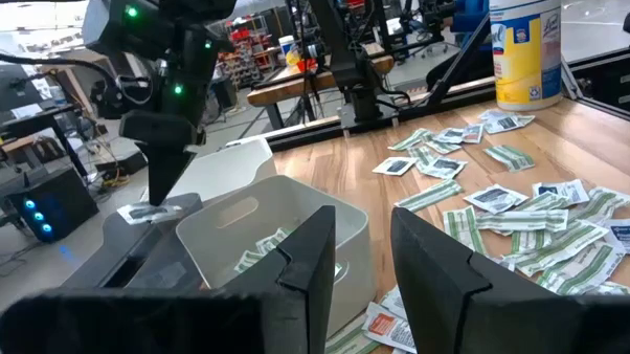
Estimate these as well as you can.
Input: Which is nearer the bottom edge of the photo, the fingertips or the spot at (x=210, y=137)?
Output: The fingertips are nearer the bottom of the photo than the spot at (x=210, y=137).
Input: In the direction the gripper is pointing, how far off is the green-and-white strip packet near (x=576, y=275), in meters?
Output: Still 0.137 meters.
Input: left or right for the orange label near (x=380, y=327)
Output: Hmm, right.
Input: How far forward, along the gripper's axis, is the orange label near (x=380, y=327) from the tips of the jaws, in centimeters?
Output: I'd say 12.7 centimeters.
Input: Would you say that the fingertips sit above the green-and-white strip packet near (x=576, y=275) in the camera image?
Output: Yes.
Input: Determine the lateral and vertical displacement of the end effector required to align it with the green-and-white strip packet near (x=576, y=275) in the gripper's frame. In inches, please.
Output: It's 7.4 inches to the right and 4.8 inches down in the gripper's frame.
